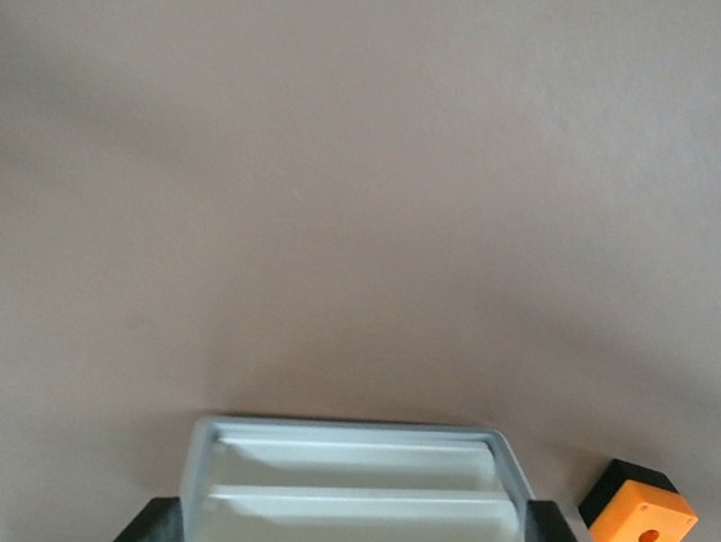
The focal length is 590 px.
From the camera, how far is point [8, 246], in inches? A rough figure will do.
approx. 18 inches
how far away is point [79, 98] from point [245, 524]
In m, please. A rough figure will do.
approx. 0.34 metres
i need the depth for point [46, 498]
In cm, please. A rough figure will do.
approx. 56 centimetres
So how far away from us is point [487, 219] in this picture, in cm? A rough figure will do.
approx. 47 centimetres
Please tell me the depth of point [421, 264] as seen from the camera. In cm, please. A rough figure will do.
approx. 48 centimetres
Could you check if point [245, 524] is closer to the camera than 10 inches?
no
